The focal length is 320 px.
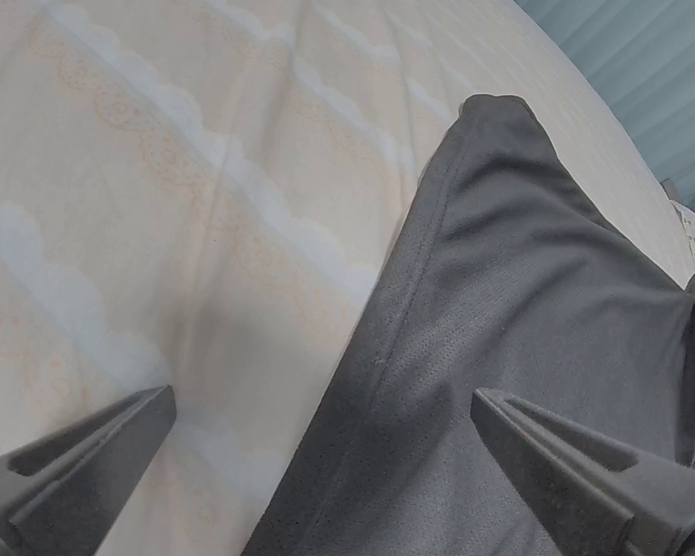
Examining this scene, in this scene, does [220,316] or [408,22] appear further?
[408,22]

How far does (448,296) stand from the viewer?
0.141 meters

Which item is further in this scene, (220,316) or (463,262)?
(463,262)

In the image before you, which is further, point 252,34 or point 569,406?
point 569,406

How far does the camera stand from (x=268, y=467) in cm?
9.0

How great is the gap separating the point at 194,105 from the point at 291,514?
0.152 meters

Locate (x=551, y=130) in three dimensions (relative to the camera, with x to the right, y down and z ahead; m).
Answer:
(0.244, -0.165, 0.322)

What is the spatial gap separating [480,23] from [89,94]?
0.500 meters

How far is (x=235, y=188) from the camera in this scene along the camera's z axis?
0.111 meters

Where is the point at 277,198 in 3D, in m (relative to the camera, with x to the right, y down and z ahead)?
(-0.027, -0.030, 0.119)

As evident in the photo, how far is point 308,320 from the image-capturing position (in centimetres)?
11.1

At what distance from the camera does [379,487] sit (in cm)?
10.2

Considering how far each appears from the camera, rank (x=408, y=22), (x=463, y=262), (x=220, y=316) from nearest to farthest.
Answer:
(x=220, y=316)
(x=463, y=262)
(x=408, y=22)

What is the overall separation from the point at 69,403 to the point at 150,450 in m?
0.026

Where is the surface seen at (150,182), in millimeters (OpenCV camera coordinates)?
(-67, -32, 95)

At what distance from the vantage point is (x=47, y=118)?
0.079 metres

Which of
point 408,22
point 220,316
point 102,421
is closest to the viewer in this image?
point 102,421

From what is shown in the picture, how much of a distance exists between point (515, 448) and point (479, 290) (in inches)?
3.49

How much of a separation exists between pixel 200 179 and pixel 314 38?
12.9 cm

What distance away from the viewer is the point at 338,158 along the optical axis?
141 mm

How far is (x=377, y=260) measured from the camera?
0.443 feet

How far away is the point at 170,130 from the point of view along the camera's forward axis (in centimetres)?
10.3

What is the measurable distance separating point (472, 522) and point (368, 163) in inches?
6.53
